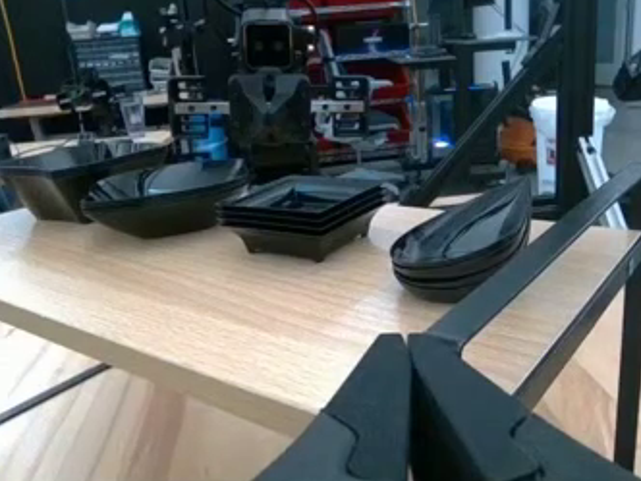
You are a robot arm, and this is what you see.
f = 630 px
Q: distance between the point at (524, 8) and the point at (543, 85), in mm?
3530

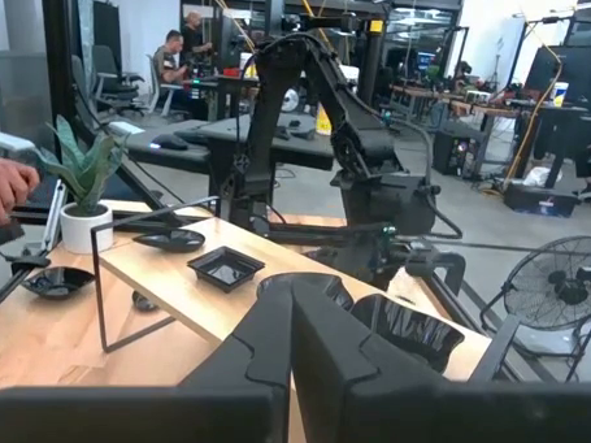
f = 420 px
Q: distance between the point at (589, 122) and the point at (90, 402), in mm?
4574

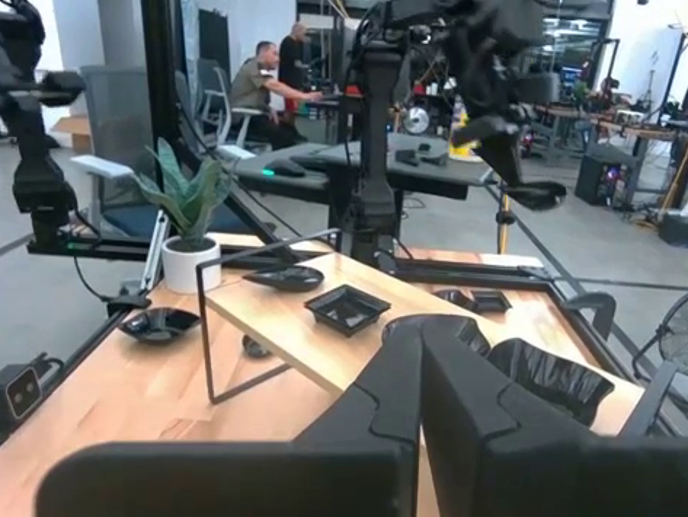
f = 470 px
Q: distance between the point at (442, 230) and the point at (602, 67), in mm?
2782

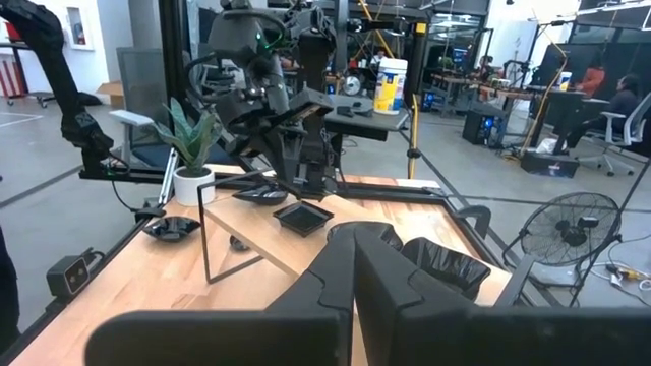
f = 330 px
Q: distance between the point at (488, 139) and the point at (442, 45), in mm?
1608

